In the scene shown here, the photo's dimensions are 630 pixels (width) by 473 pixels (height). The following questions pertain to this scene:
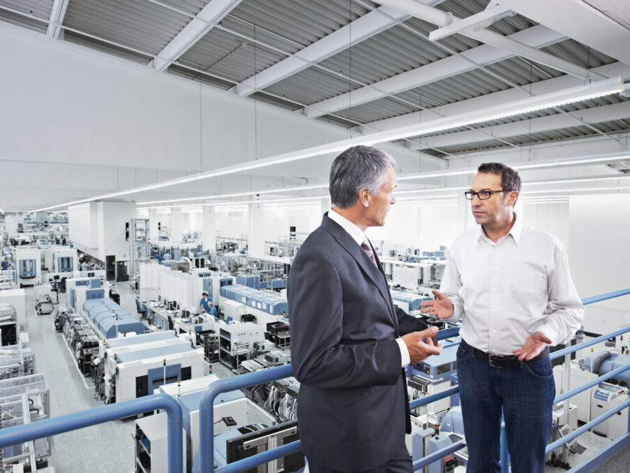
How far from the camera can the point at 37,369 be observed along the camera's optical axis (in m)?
8.71

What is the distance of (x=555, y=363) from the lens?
595 centimetres

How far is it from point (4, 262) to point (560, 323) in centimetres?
2518

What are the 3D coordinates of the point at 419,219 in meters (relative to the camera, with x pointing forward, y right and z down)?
(24.49, 6.30, -1.01)

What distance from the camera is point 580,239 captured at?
1121cm

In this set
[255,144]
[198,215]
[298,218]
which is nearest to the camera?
[255,144]

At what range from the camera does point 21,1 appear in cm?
519

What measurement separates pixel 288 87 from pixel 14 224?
2046 inches

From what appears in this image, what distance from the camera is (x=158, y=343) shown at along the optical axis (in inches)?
269

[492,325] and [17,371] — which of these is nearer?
[492,325]

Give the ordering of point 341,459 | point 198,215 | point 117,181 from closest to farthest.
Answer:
point 341,459 → point 117,181 → point 198,215

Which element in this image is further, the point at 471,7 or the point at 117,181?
the point at 117,181

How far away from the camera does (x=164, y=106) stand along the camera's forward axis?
23.3 ft

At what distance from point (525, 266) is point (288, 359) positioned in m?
6.12

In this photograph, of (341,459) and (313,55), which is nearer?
(341,459)

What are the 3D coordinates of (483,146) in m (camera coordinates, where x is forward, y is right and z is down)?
(12.07, 4.99, -2.67)

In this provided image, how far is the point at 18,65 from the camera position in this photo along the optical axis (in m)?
5.74

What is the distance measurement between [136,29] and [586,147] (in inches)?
430

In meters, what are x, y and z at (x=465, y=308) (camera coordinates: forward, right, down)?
(1.67, 0.62, 0.29)

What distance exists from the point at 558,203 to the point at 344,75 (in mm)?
18186

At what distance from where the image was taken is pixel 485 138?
1031 centimetres

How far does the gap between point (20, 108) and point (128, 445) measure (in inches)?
208

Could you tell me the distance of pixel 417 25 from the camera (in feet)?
17.3
